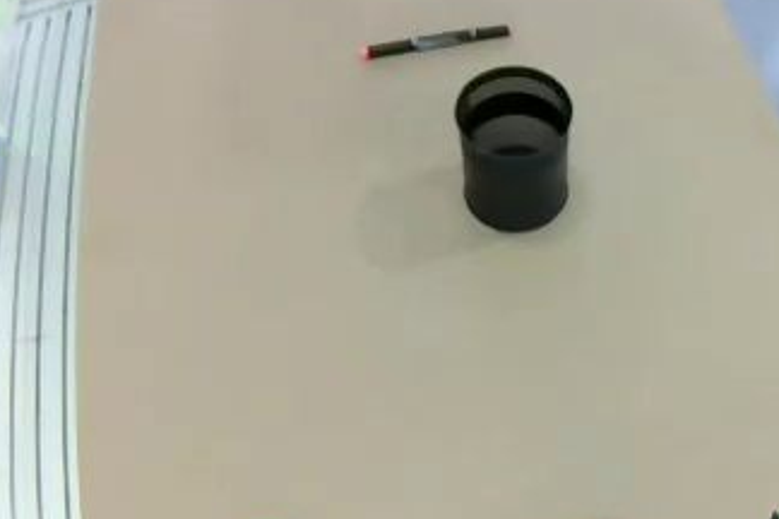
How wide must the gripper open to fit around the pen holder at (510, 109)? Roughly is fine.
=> 71 millimeters
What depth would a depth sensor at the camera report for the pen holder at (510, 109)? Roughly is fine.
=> 628 millimeters
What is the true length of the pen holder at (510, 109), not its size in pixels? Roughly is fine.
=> 122 millimeters
